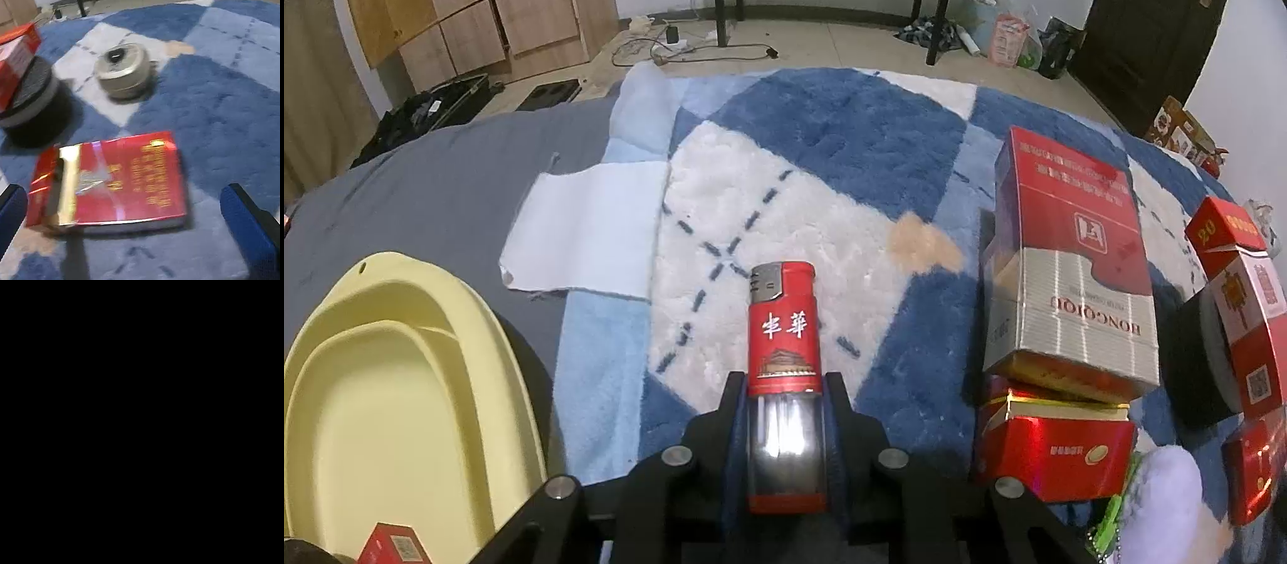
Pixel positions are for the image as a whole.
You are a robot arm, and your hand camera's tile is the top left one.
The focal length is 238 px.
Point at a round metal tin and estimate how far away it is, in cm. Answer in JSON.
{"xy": [124, 74], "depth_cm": 20.7}
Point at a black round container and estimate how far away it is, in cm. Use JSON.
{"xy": [40, 116], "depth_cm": 19.5}
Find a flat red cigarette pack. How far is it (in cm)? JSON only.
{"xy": [121, 181], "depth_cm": 14.3}
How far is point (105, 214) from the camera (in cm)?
13.2
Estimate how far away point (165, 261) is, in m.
0.127
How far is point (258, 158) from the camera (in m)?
0.155
